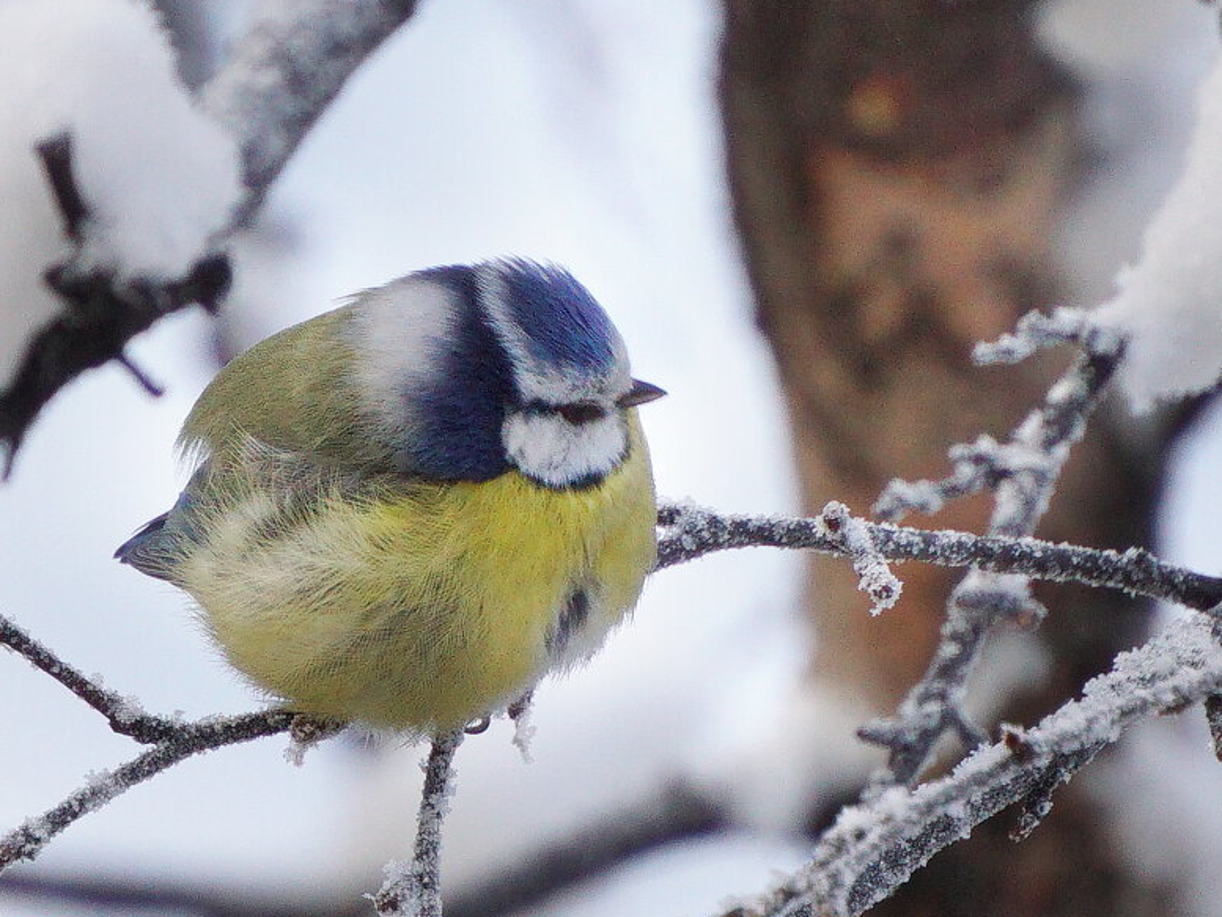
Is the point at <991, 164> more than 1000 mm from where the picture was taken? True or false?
False
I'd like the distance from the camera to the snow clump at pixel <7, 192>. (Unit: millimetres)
358
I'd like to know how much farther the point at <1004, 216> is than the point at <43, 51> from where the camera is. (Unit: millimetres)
109
